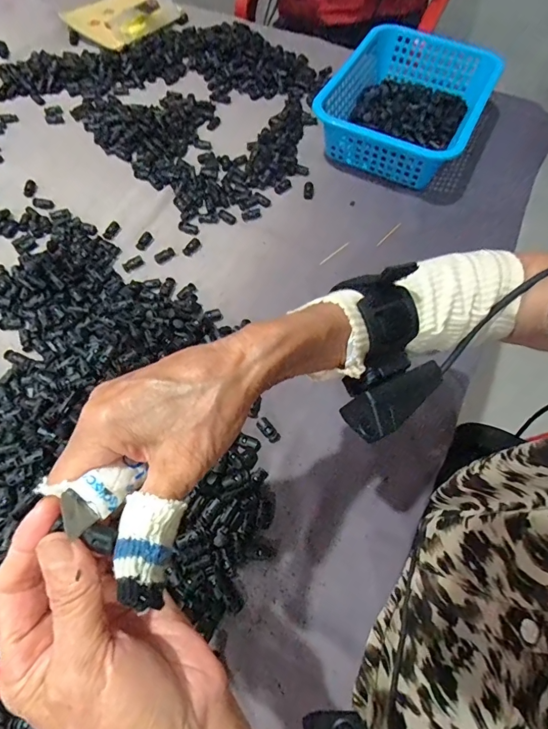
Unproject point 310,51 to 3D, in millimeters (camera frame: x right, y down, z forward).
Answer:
(68, -595, 794)

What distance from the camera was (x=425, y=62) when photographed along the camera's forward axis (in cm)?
72.9

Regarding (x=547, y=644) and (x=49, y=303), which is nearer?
(x=547, y=644)

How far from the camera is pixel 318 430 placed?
1.459 ft

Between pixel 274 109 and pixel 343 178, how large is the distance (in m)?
0.21

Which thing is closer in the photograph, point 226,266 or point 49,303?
point 49,303

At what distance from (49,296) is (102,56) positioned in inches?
21.71

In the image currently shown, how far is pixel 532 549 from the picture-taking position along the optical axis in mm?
247

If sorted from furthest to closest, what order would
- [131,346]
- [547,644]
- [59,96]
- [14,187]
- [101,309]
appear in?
[59,96] → [14,187] → [101,309] → [131,346] → [547,644]

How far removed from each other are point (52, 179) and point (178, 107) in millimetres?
250

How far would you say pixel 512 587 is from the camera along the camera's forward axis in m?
0.27

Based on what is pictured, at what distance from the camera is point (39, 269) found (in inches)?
19.67

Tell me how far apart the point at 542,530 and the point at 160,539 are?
224 millimetres

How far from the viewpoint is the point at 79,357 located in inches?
16.92

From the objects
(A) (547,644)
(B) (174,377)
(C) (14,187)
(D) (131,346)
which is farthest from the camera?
(C) (14,187)

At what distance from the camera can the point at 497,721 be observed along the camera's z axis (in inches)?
9.80

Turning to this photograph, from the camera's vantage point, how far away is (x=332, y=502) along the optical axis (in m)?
0.41

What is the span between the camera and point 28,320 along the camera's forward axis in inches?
19.19

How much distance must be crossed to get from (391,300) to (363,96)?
2.037 feet

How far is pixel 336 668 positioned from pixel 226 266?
0.47 m

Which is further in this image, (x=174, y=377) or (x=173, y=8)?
(x=173, y=8)

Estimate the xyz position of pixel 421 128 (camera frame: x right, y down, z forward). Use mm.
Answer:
(227, -363, 642)

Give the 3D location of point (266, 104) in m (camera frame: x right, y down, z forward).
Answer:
(-0.014, -0.460, 0.734)
